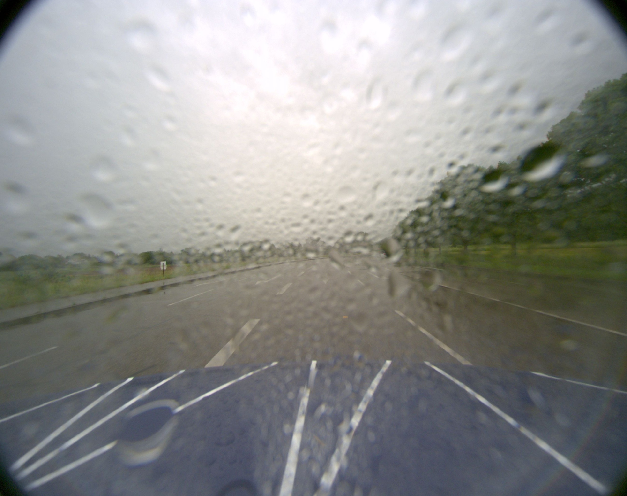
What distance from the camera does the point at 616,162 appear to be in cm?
1110

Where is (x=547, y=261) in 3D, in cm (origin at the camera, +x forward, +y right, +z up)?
(1799, 1900, -93)

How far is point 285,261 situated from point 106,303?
28252 millimetres

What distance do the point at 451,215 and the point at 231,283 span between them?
29569mm

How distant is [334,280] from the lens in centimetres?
1253

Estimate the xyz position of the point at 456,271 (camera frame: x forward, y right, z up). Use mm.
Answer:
(19971, 12822, -1900)

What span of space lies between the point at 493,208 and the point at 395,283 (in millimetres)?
16817

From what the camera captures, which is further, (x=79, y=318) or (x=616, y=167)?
(x=616, y=167)

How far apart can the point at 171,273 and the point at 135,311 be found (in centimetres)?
1165

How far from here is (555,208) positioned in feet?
61.5

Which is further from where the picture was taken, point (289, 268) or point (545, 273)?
point (289, 268)

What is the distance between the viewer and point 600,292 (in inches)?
364

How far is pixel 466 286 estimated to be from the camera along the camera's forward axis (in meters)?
9.64

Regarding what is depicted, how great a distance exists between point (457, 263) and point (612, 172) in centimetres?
1004

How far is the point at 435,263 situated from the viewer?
23.8 m

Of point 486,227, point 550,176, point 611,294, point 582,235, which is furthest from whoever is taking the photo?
point 582,235

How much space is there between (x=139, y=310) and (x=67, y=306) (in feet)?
13.1

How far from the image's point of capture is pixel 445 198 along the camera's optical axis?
31.0m

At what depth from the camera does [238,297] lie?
8.54 metres

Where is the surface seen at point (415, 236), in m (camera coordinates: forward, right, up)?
(57.38, 26.27, 3.56)

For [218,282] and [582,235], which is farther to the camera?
[582,235]

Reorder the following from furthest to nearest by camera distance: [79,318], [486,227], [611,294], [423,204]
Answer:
[423,204] → [486,227] → [611,294] → [79,318]

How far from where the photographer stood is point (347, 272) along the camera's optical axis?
1682 centimetres
